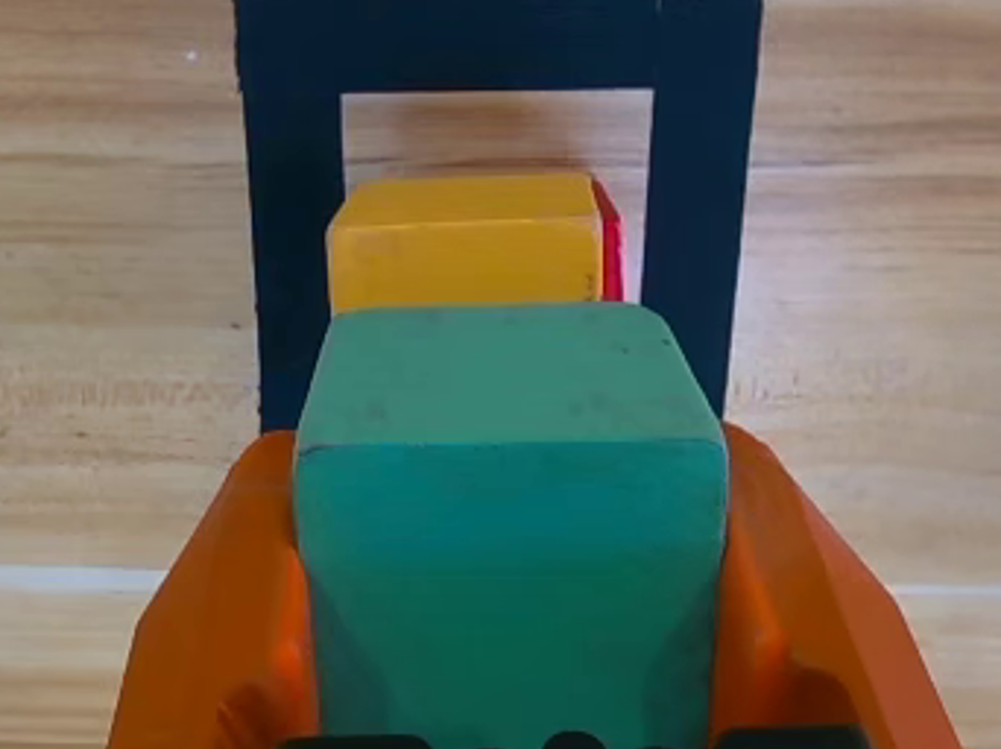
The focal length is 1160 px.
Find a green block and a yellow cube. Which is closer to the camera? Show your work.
Green block: pixel (507, 466), depth ≈ 11.4 cm
Yellow cube: pixel (463, 241), depth ≈ 16.2 cm
Depths: 11.4 < 16.2
Closer to the camera: green block
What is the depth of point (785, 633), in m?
0.105
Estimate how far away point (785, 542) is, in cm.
11.6
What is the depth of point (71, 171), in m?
0.241
